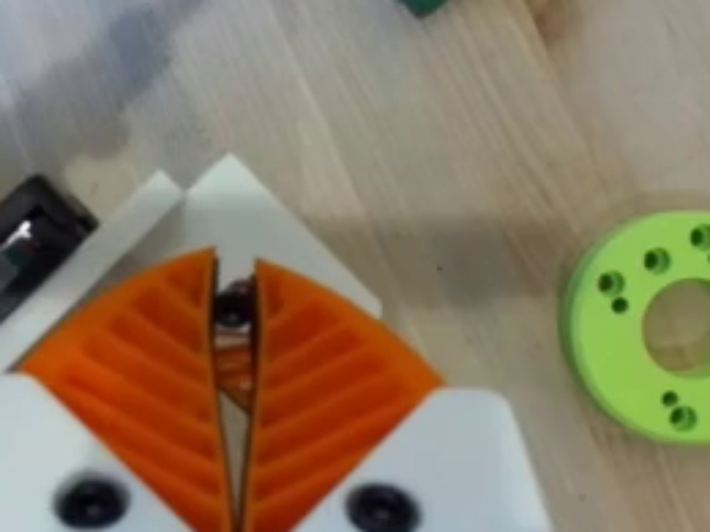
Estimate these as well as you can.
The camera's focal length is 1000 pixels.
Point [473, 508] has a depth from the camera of 123 millimeters.
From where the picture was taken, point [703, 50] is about 421 millimeters away.
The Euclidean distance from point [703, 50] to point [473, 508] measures 343 millimeters.
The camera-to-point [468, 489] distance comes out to 125 millimeters.
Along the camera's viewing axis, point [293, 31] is 404 millimeters out.
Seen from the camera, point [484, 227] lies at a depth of 415 millimeters.
